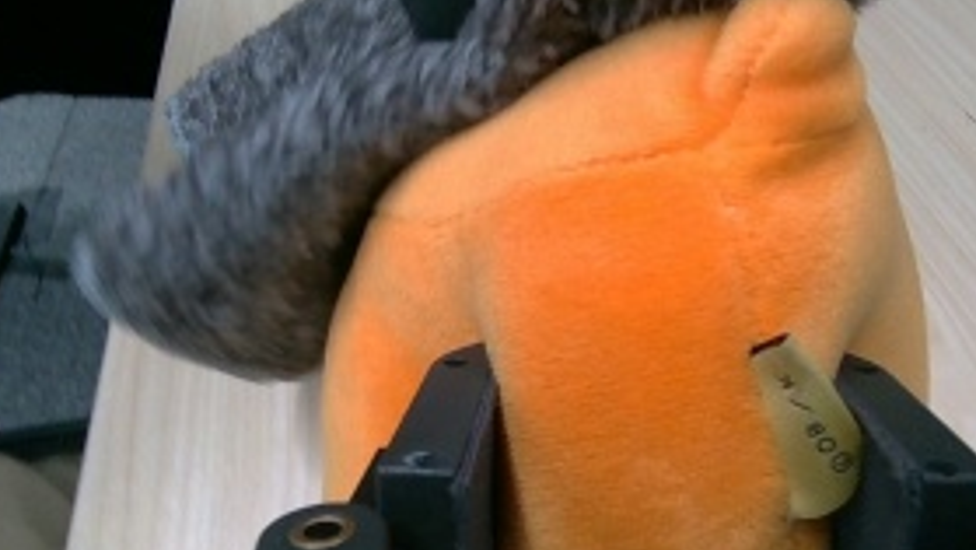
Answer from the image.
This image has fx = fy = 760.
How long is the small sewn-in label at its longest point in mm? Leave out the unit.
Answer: 19
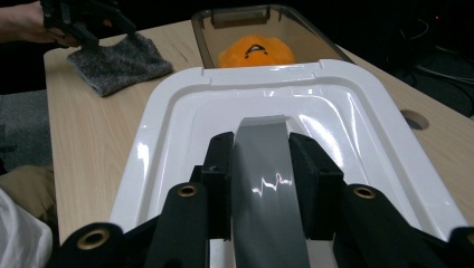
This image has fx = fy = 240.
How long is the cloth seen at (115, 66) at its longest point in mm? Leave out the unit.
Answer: 143
